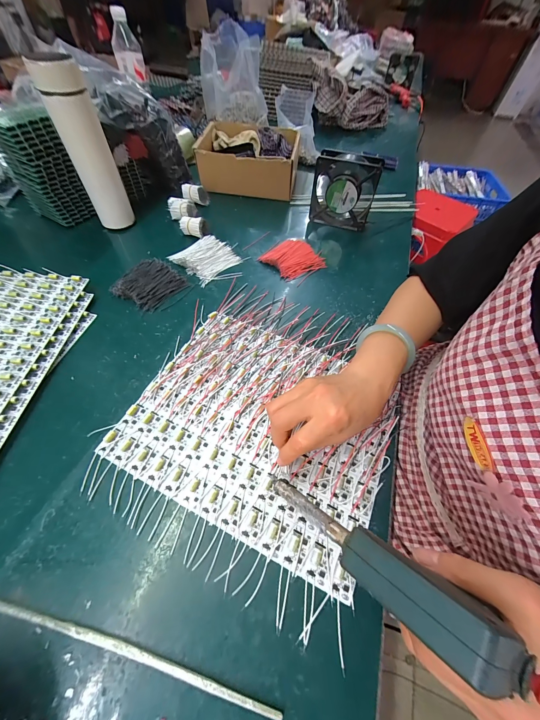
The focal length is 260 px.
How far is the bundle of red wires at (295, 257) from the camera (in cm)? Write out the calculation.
Edges: (258, 259), (325, 266)
Actual span ≈ 12.7 cm
Span in pixels = √((325 − 258)² + (266 − 259)²) = 67 px
Distance = focal length × actual span ÷ span in pixels = 260 × 12.7 ÷ 67 = 49.3 cm
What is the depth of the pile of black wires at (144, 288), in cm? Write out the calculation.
Edges: (110, 291), (187, 284)
Actual span ≈ 12.7 cm
Span in pixels = √((187 − 110)² + (291 − 284)²) = 77 px
Distance = focal length × actual span ÷ span in pixels = 260 × 12.7 ÷ 77 = 42.9 cm
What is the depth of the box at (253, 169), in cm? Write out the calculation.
Edges: (195, 161), (298, 161)
Actual span ≈ 24.2 cm
Span in pixels = 298 − 195 = 103 px
Distance = focal length × actual span ÷ span in pixels = 260 × 24.2 ÷ 103 = 61.1 cm
